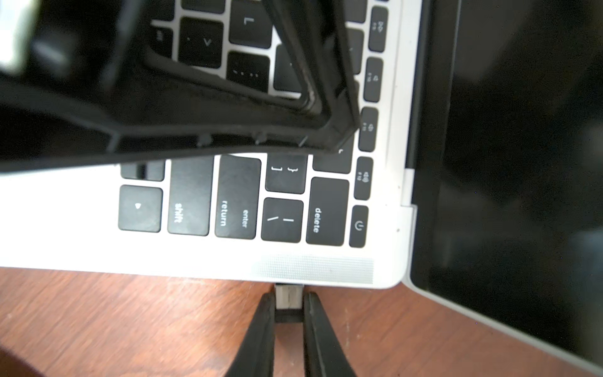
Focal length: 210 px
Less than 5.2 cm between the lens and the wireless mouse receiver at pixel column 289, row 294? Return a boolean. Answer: false
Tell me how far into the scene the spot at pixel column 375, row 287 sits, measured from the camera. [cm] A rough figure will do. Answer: The camera is 10 cm from the spot at pixel column 375, row 287.
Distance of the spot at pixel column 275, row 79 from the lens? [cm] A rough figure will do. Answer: Close to 9 cm.
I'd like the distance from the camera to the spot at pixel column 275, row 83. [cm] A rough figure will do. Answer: Roughly 9 cm from the viewpoint.
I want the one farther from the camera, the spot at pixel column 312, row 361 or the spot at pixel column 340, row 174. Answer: The spot at pixel column 340, row 174, by depth.
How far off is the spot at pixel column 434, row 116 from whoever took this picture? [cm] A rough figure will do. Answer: That's 9 cm.
